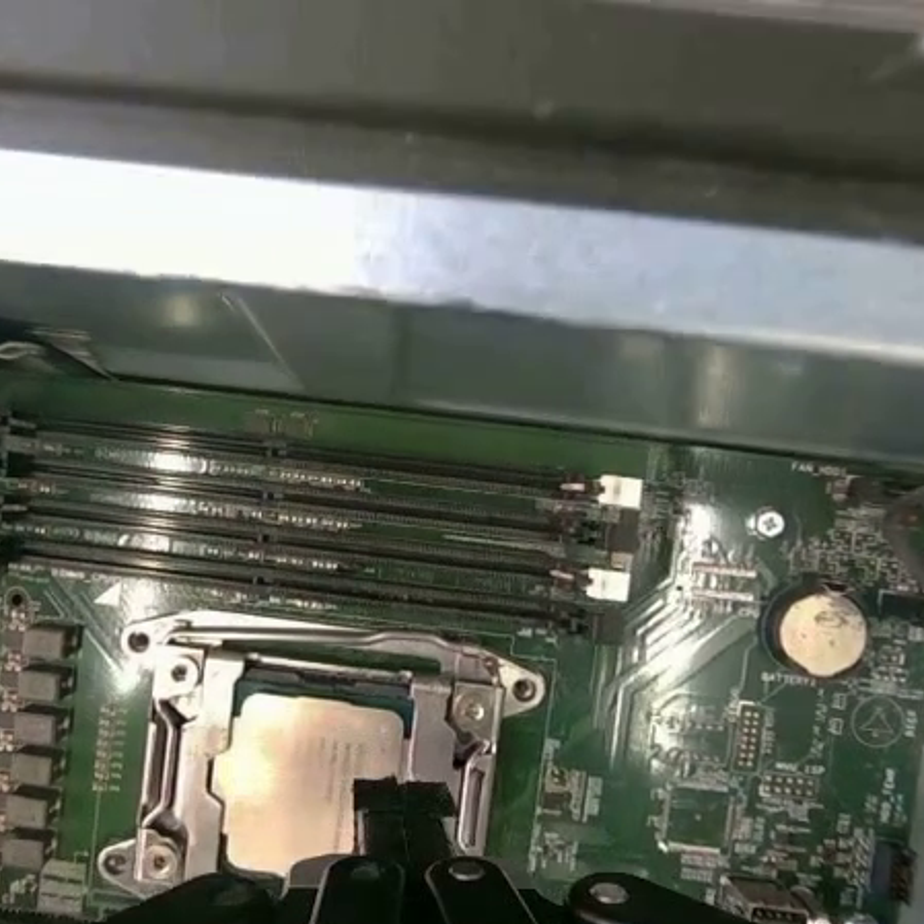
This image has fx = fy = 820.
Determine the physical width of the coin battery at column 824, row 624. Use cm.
Around 2 centimetres across.

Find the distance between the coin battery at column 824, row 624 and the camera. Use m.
Maybe 0.19 metres.

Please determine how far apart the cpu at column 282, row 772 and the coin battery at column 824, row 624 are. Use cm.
Close to 13 centimetres.

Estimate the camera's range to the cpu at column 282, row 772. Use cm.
That's 19 centimetres.

